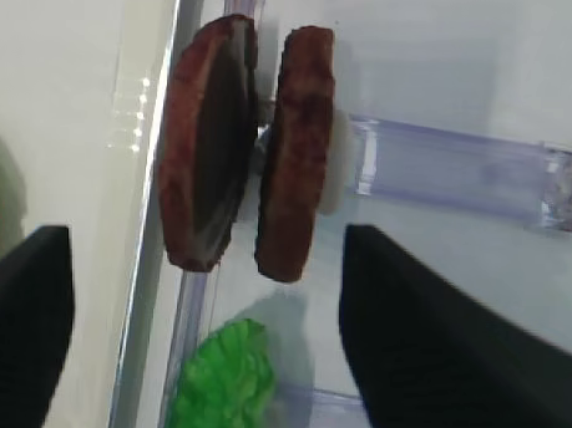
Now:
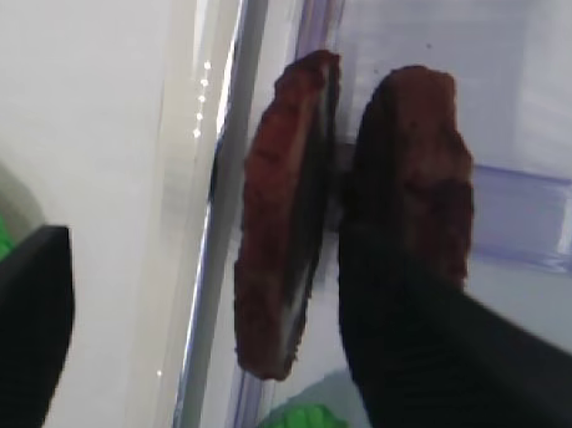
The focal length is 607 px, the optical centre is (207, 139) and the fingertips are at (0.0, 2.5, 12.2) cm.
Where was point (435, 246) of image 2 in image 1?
[304, 143]
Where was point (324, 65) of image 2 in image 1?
[235, 22]
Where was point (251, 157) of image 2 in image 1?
[171, 81]
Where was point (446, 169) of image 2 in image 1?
[312, 87]
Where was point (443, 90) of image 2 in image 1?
[319, 39]
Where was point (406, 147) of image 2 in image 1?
[287, 75]
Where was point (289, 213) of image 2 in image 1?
[197, 120]
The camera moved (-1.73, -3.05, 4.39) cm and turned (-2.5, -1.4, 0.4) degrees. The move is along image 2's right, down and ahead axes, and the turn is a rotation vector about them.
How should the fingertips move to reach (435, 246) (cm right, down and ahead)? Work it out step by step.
Same point in image 1: (304, 143)
Lens distortion: small
Without the rotation = (304, 143) rotated by (2.5, 1.4, -0.4) degrees = (319, 116)
Parallax in y = 116 - 246 = -130 px
Pixels from centre = 116 - 139 = -23 px
Depth = (focal length * move down - pixels from centre * move ahead) / parallax = (607 * (-3.05) - (-23) * 4.39) / (-130) = (-1851.35 - (-100.97)) / (-130) = -1750.38 / (-130) = 13.5 cm
Right of the camera = (x - centre x) * depth / focal length = (435 - 207) * 13.5 / 607 = 5.1 cm
Down from the camera = (y - centre y) * depth / focal length = (246 - 139) * 13.5 / 607 = 2.4 cm
From the fingertips = (right, down, depth) - fingertips = (5.1, 2.4, 13.5) - (0.0, 2.5, 12.2) = (5.1, -0.1, 1.3) cm
Between the fingers? no
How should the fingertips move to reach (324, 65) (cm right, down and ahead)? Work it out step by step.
Same point in image 1: (235, 22)
Lens distortion: small
Without the rotation = (235, 22) rotated by (2.5, 1.4, -0.4) degrees = (249, -6)
Parallax in x = 249 - 324 = -75 px
Pixels from centre = 249 - 207 = 42 px
Depth = (focal length * move right - pixels from centre * move ahead) / parallax = (607 * (-1.73) - 42 * 4.39) / (-75) = (-1050.11 - 184.38) / (-75) = -1234.49 / (-75) = 16.5 cm
Right of the camera = (x - centre x) * depth / focal length = (324 - 207) * 16.5 / 607 = 3.2 cm
Down from the camera = (y - centre y) * depth / focal length = (65 - 139) * 16.5 / 607 = -2.0 cm
From the fingertips = (right, down, depth) - fingertips = (3.2, -2.0, 16.5) - (0.0, 2.5, 12.2) = (3.2, -4.5, 4.3) cm
Between the fingers? no
